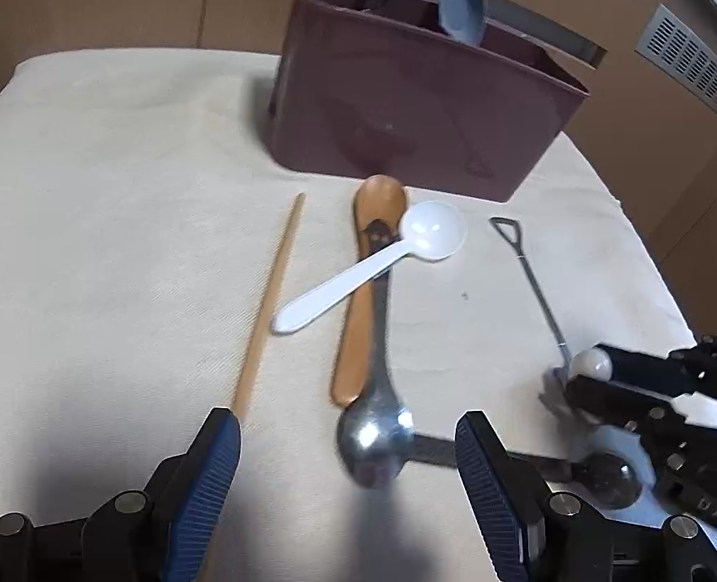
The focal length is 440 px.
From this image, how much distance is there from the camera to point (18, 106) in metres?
0.222

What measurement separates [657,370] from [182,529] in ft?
0.675

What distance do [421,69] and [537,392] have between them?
0.577 feet

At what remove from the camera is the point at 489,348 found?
211 millimetres

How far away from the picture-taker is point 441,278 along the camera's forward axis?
0.761 feet

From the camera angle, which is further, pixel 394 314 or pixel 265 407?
pixel 394 314

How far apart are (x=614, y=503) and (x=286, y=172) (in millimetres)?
257

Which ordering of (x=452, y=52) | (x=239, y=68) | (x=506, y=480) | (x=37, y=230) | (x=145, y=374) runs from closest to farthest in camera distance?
1. (x=506, y=480)
2. (x=145, y=374)
3. (x=37, y=230)
4. (x=452, y=52)
5. (x=239, y=68)

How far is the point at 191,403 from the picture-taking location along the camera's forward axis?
0.151 meters

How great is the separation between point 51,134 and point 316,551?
0.900 feet

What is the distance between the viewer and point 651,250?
2.497 feet

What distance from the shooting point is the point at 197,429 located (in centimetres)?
14.5

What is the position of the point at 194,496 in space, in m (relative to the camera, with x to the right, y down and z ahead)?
(-0.033, 0.042, 0.077)

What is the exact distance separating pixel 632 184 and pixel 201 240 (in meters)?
0.698

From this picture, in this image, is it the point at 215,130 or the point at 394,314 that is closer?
the point at 394,314

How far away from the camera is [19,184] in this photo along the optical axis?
0.603 ft

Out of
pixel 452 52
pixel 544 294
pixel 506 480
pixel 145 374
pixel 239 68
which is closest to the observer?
pixel 506 480

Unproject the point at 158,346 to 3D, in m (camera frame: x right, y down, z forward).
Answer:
(-0.079, 0.022, 0.160)

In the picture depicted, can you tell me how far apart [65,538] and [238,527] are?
0.076 metres

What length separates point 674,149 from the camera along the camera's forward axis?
22.28 inches

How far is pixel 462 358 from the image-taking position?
0.665 ft

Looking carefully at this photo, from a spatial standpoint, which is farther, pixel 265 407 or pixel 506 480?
pixel 265 407

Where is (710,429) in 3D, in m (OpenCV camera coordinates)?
(0.139, 0.053, 0.123)
